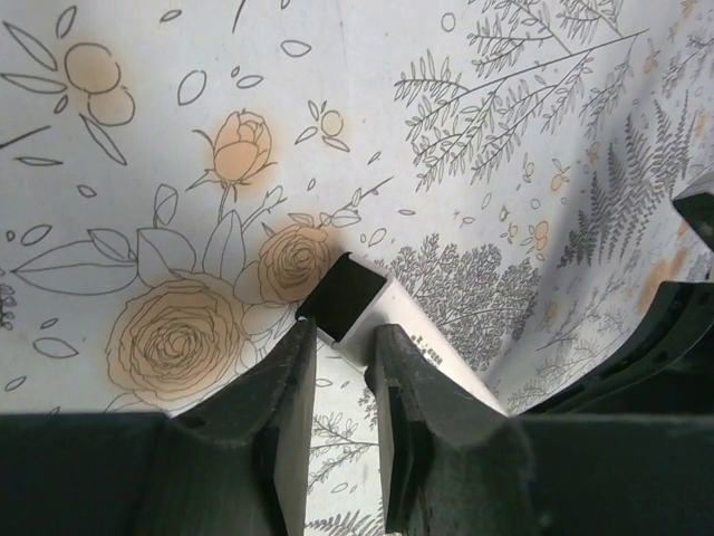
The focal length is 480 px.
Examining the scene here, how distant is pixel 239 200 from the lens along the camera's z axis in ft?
0.434

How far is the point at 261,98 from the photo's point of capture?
5.00 inches

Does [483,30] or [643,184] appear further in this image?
[643,184]

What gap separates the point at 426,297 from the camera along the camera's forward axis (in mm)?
198

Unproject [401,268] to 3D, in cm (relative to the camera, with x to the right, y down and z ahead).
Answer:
(1.7, 0.0, 18.2)

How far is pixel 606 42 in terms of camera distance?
0.721 ft

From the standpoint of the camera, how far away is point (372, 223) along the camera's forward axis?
0.545 ft

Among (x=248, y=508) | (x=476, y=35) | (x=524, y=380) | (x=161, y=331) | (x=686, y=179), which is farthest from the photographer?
(x=686, y=179)

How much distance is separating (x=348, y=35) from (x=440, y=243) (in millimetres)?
87

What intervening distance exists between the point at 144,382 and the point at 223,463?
0.327 ft

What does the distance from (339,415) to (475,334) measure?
81mm

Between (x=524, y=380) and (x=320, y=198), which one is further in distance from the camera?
(x=524, y=380)

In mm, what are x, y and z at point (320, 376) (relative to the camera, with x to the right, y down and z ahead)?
(-13, 40, 175)

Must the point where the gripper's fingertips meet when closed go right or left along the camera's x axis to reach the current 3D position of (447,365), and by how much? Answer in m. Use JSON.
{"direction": "right", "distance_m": 0.033}

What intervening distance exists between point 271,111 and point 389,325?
68 mm

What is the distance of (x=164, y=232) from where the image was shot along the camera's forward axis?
122 mm

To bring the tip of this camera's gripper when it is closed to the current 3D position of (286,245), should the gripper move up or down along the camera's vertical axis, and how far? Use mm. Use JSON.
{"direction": "up", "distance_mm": 27}

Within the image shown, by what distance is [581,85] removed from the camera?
0.218 meters

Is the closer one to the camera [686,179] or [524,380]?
[524,380]

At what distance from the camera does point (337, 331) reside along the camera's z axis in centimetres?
14.1

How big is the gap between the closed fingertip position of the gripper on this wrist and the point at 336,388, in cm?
4.2

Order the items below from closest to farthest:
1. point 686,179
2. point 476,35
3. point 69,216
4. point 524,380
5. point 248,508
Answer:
point 248,508, point 69,216, point 476,35, point 524,380, point 686,179

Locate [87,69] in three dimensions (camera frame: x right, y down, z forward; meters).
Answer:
(-0.057, -0.042, 0.101)

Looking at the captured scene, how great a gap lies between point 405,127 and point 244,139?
0.058 meters

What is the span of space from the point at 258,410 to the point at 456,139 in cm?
13.3

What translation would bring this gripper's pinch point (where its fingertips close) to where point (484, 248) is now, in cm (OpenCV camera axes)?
(5.8, -2.9, 6.3)

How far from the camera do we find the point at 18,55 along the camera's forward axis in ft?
0.307
